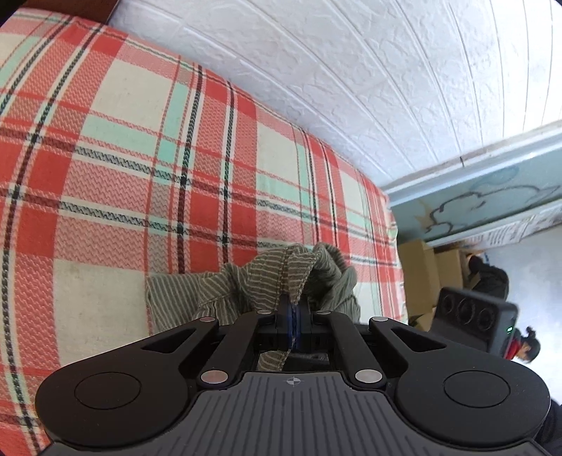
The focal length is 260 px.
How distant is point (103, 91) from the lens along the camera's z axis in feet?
0.567

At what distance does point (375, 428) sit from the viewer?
41 millimetres

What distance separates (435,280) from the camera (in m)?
1.215

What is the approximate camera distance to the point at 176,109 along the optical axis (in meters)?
0.239

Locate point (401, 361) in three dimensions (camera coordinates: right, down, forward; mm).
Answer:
(32, 36, 66)

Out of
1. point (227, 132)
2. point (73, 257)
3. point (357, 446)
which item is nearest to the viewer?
point (357, 446)

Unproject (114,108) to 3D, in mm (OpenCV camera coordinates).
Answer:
(-165, -122, 183)

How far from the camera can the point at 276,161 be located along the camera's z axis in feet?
1.131

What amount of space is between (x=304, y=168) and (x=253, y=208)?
0.432 ft

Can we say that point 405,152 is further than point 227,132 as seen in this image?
Yes

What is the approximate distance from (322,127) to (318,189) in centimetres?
17.7

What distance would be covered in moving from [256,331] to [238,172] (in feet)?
0.762

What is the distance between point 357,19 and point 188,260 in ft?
1.221

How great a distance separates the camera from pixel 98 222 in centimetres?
16.4

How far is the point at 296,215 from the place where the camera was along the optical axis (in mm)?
350

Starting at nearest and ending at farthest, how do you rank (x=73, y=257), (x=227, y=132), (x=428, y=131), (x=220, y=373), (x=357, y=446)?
(x=357, y=446) < (x=220, y=373) < (x=73, y=257) < (x=227, y=132) < (x=428, y=131)

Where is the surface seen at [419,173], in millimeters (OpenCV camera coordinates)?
(382, -192, 701)

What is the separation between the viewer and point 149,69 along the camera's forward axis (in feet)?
0.706

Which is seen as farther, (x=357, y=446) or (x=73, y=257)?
(x=73, y=257)

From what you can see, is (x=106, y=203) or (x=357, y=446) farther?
(x=106, y=203)

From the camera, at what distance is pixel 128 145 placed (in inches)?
7.62

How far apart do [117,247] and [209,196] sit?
11.0 centimetres

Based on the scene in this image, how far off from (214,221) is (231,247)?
0.103ft
